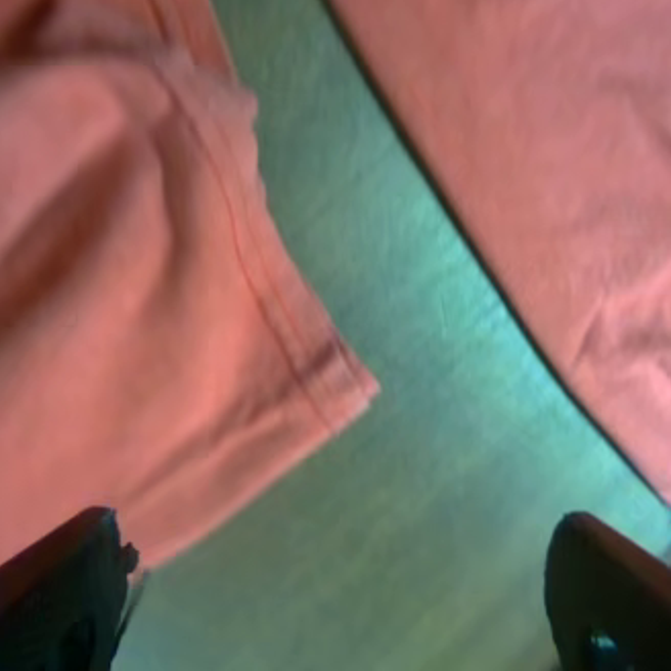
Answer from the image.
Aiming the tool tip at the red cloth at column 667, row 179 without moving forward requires 117 mm right and 13 mm up.
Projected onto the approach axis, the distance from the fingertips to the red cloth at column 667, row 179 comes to 159 mm.
